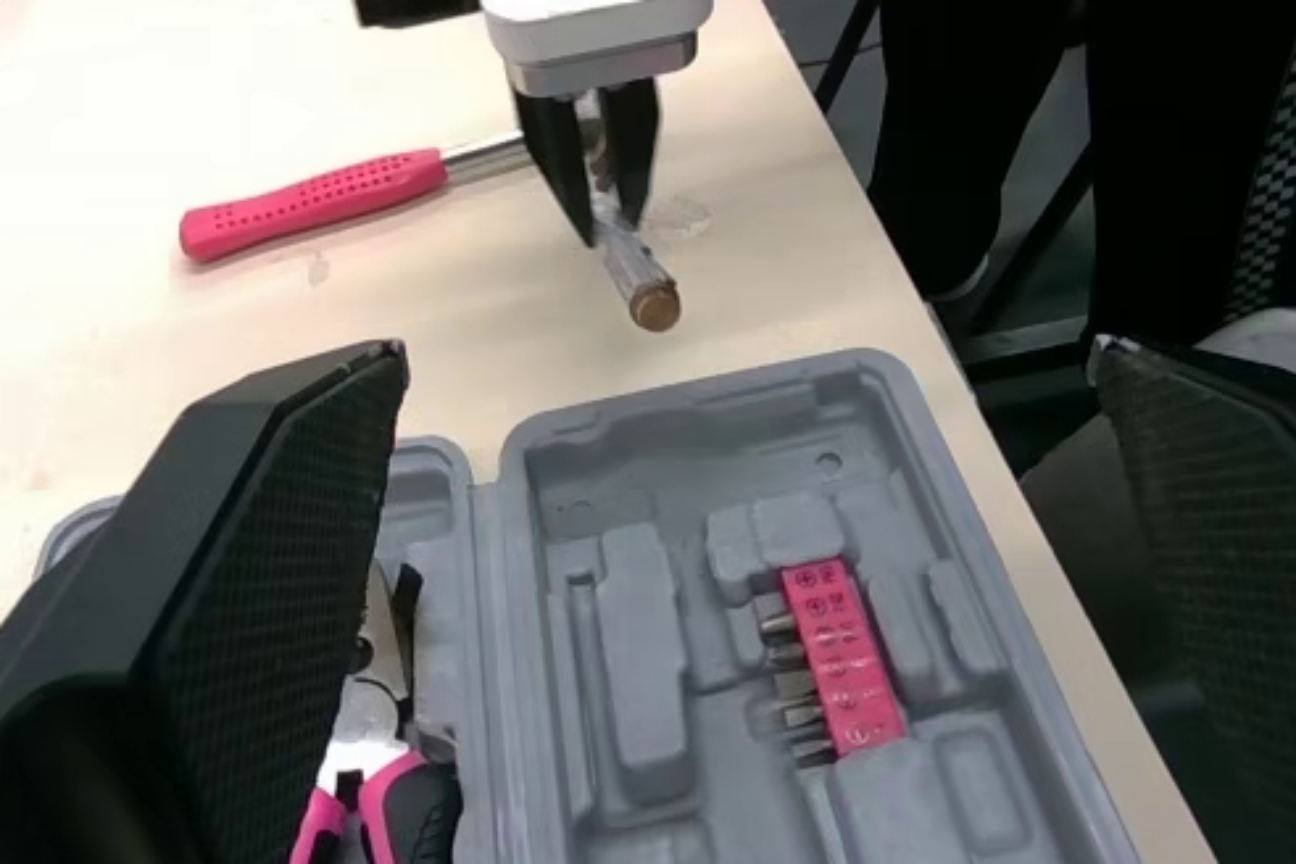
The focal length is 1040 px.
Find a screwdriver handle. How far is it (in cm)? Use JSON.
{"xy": [378, 185], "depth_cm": 39.3}
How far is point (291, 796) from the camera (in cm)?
7.3
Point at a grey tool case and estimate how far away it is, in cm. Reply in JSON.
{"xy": [596, 673], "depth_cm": 24.2}
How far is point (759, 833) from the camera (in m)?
0.22
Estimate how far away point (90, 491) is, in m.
0.32
